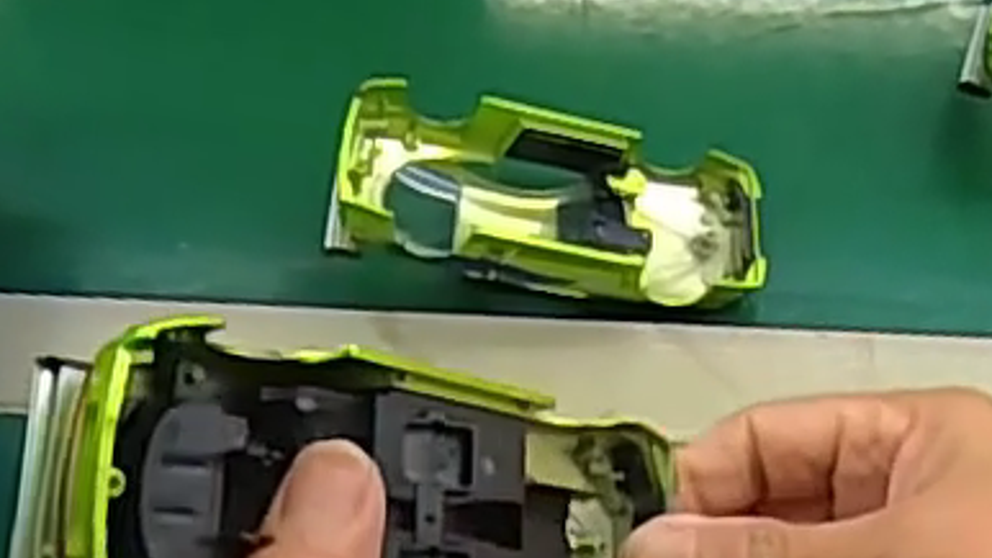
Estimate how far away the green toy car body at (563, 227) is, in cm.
44.8
